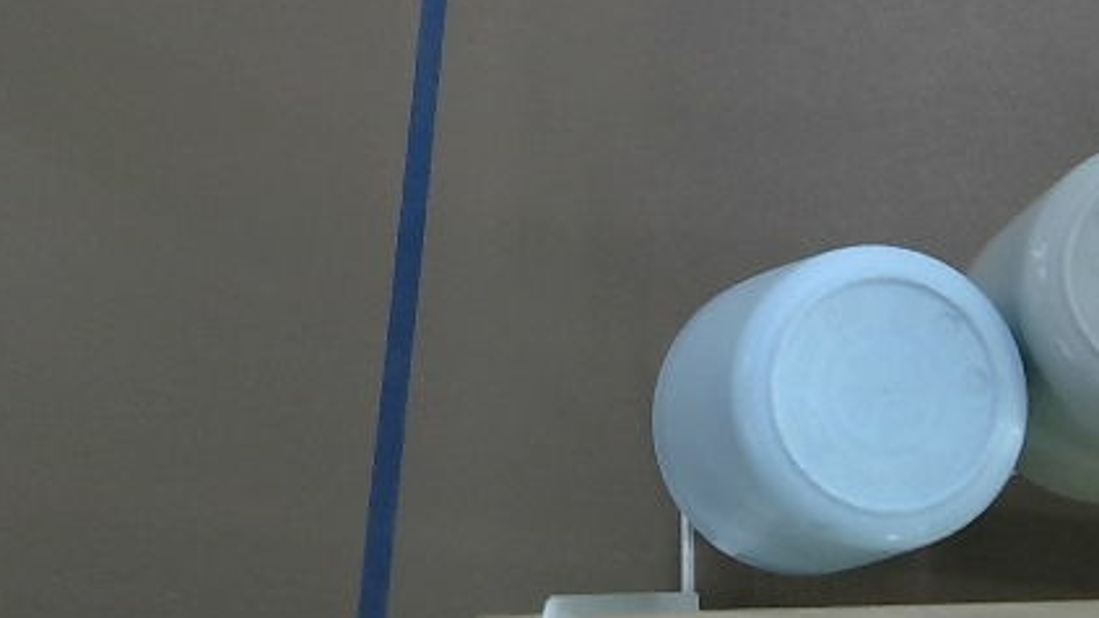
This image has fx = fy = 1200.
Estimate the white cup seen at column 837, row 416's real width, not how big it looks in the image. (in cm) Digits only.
5.6
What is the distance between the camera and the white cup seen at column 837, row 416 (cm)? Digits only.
22.2
